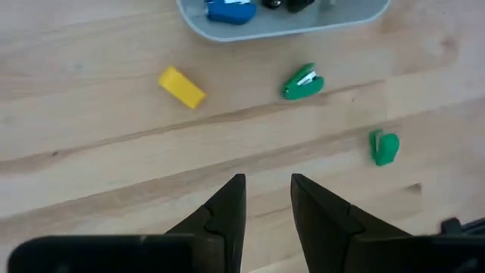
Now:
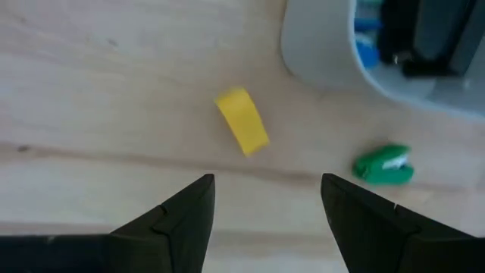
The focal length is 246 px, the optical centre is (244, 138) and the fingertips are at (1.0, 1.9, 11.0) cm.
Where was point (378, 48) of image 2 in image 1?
[259, 0]
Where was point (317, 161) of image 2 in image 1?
[251, 95]
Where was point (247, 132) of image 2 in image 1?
[187, 94]
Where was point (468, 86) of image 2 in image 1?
[334, 2]
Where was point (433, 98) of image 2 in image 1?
[320, 20]
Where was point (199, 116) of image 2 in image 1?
[152, 95]
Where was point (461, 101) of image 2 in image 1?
[340, 17]
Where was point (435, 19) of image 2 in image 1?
out of view
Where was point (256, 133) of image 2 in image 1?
[193, 92]
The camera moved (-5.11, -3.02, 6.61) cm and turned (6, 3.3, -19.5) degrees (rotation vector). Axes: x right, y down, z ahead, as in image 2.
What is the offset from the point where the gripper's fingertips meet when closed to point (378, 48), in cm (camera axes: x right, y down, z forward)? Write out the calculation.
In image 1: (259, 0)
Lens distortion: small
Corrected for the turn = (259, 0) rotated by (-6, -3.3, 19.5) degrees = (283, 42)
Disparity in x = 283 − 378 = -95 px
Pixels from centre = 283 − 244 = 39 px
Depth = (focal length × move right − pixels from centre × move ahead) / disparity = (246 × (-5.11) − 39 × 6.61) / (-95) = (-1257.06 − 257.79) / (-95) = -1514.85 / (-95) = 15.9 cm
Right of the camera = (x − centre x) × depth / focal length = (378 − 244) × 15.9 / 246 = 8.7 cm
Down from the camera = (y − centre y) × depth / focal length = (48 − 138) × 15.9 / 246 = -5.8 cm
From the fingertips = (right, down, depth) − fingertips = (8.7, -5.8, 15.9) − (1.0, 1.9, 11.0) = (7.7, -7.7, 4.9) cm
Between the fingers? no
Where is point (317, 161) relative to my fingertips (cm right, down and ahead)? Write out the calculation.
In image 1: (251, 95)
Lens distortion: small
Corrected for the turn = (251, 95) rotated by (-6, -3.3, 19.5) degrees = (247, 123)
Disparity in x = 247 − 317 = -70 px
Pixels from centre = 247 − 244 = 3 px
Depth = (focal length × move right − pixels from centre × move ahead) / disparity = (246 × (-5.11) − 3 × 6.61) / (-70) = (-1257.06 − 19.83) / (-70) = -1276.89 / (-70) = 18.2 cm
Right of the camera = (x − centre x) × depth / focal length = (317 − 244) × 18.2 / 246 = 5.4 cm
Down from the camera = (y − centre y) × depth / focal length = (161 − 138) × 18.2 / 246 = 1.7 cm
From the fingertips = (right, down, depth) − fingertips = (5.4, 1.7, 18.2) − (1.0, 1.9, 11.0) = (4.4, -0.2, 7.2) cm
Between the fingers? no
